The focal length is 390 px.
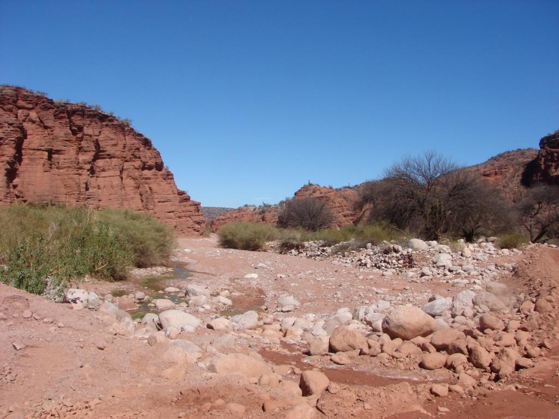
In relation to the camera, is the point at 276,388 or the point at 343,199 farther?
the point at 343,199

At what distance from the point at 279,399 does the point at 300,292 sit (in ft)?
25.5

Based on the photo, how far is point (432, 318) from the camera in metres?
6.56

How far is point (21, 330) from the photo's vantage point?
4.27m

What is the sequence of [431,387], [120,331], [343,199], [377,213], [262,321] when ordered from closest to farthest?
[431,387], [120,331], [262,321], [377,213], [343,199]

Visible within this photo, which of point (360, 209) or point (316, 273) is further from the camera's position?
point (360, 209)

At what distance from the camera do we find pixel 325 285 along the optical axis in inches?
487

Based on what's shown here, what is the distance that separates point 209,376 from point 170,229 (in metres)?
15.0

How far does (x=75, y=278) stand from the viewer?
32.5 feet

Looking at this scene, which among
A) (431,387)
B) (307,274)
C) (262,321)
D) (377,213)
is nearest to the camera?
(431,387)

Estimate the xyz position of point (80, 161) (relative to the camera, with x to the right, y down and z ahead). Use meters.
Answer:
(-13.20, -3.17, 25.92)

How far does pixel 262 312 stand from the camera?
31.7 ft

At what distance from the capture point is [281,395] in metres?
4.05

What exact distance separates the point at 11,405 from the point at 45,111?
86.2 ft

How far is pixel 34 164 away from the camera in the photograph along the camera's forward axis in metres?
23.8

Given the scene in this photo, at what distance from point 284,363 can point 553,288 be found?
197 inches

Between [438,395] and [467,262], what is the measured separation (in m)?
9.66

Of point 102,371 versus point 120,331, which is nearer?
point 102,371

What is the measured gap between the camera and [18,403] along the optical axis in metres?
3.33

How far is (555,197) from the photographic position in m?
26.5

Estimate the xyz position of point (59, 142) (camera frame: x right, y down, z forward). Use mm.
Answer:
(-14170, -4313, 25203)

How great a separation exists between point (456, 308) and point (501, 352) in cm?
275

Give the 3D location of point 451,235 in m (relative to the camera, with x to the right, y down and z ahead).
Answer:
(8.37, 1.26, 19.00)
